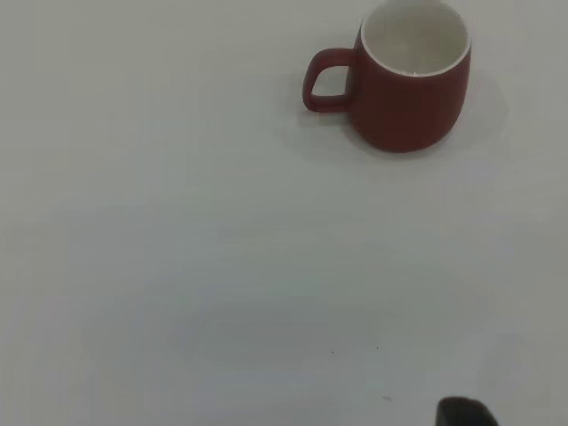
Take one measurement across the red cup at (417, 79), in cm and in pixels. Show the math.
Real span ~ 9.5 cm
Edge pixels: (354, 43), (462, 106)
Span in pixels = sqrt((462 - 354)**2 + (106 - 43)**2) = 125 px
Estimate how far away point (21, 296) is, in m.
0.500
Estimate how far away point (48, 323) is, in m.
0.492
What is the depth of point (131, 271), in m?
0.510
